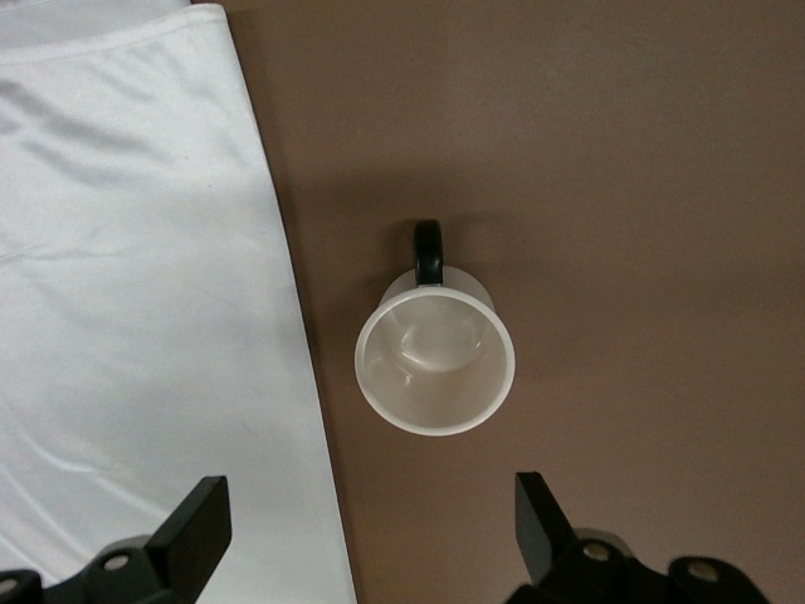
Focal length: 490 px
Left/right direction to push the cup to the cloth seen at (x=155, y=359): left.
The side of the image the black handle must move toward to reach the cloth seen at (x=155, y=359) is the left.
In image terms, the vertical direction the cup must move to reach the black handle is up.
